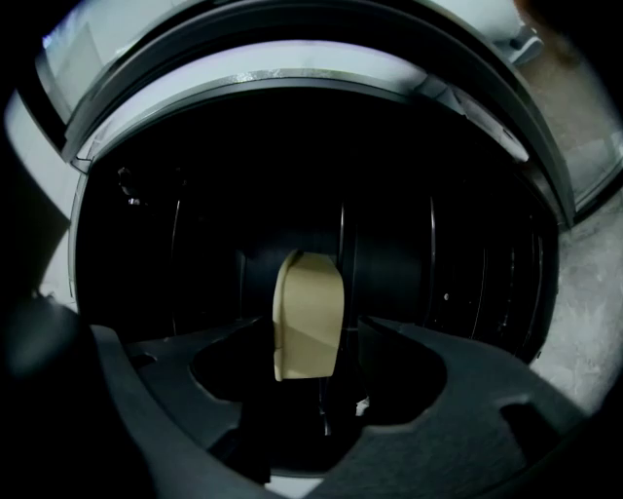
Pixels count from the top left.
- Any idea how far the point at (260, 285) is from the point at (367, 287)?
a: 0.276 metres b: 0.541 metres
- a
- How far into the scene is the point at (251, 283), counting from the camera?
a: 0.182 metres b: 0.366 metres
- b
- the depth at the point at (274, 261)?
a: 0.559 metres b: 0.364 metres
- b
- Which is closer: the point at (260, 285), the point at (286, 349)?
a: the point at (260, 285) b: the point at (286, 349)
- b
- Distance of the point at (255, 278) from the lens?
a: 0.625 metres b: 0.366 metres
- b
- i need the depth for the point at (367, 287)
a: 0.604 metres b: 0.355 metres c: 0.208 metres d: 0.122 metres
- b
- Find the distance between the point at (262, 256) and the camera.
a: 0.128 metres b: 0.365 metres c: 0.216 metres d: 0.617 metres
- b
